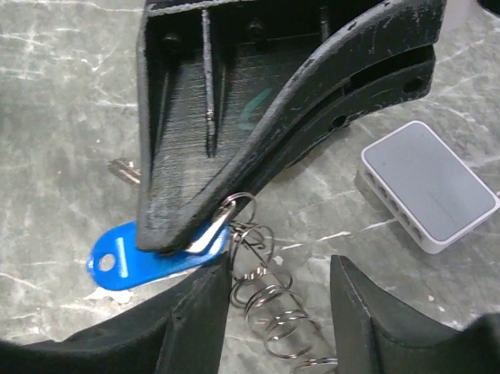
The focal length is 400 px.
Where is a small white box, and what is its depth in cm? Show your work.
Pixel: (429, 184)
Edges: (380, 139), (468, 232)
Size in the image = √((468 − 380)² + (232 − 139)²) = 128 px
True size ≈ 10.5 cm
Distance = focal length × true size ÷ size in the image = 400 × 10.5 ÷ 128 = 32.8 cm
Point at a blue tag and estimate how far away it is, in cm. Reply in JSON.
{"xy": [131, 260], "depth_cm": 12.6}
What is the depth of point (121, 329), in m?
0.081
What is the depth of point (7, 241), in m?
0.329
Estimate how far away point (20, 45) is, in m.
0.425
